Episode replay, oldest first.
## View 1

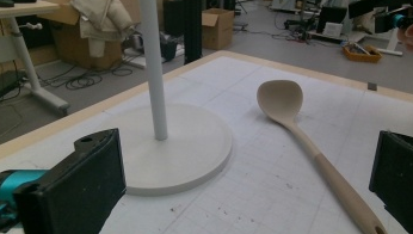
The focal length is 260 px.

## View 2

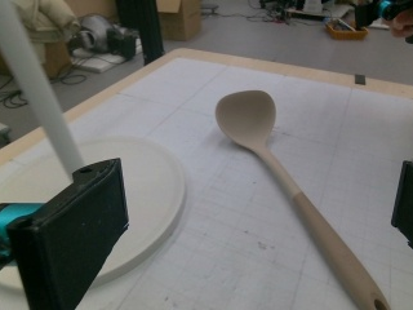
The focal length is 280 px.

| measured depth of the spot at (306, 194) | 0.3 m |
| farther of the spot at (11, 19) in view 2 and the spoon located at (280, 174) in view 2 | The spoon located at (280, 174) in view 2 |
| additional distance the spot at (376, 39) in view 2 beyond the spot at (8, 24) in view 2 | 2.4 m |
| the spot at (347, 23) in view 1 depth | 3.2 m |
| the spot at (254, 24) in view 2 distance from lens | 3.0 m |
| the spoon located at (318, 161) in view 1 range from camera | 0.3 m |
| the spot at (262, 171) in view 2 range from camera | 0.3 m |
